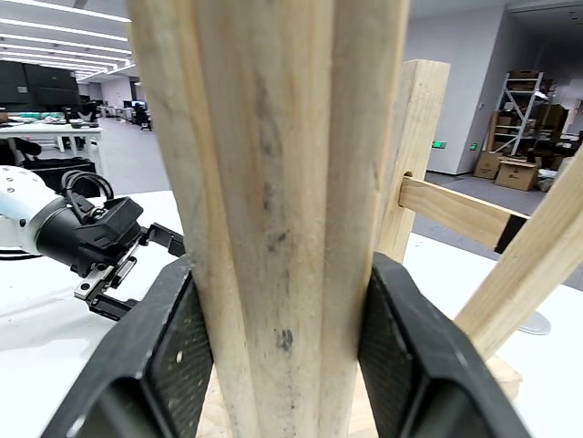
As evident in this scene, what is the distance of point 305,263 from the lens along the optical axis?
0.066m

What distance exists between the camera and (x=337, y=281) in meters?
0.069

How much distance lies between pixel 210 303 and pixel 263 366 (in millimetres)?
26

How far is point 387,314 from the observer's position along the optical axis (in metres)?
0.060

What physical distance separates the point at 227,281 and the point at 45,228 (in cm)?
26.6

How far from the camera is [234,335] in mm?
76

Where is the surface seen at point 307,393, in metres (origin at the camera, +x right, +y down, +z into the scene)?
(0.006, 0.048, 0.085)

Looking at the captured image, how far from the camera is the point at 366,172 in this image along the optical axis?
0.199 ft

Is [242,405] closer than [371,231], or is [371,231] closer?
[371,231]

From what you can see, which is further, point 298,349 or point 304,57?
point 298,349

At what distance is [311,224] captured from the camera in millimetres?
63

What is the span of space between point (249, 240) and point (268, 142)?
0.073 feet

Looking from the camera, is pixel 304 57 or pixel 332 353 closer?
pixel 304 57

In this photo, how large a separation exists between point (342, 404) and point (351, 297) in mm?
47

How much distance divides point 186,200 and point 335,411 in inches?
3.31

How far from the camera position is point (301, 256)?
6.5cm

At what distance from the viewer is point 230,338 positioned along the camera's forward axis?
0.249 ft

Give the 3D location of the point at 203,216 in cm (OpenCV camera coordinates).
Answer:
(-1.9, -0.5, 6.2)

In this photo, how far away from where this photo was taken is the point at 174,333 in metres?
0.059

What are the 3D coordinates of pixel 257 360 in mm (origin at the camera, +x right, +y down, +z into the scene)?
(-9, 35, 79)

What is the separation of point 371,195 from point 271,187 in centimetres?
2.2
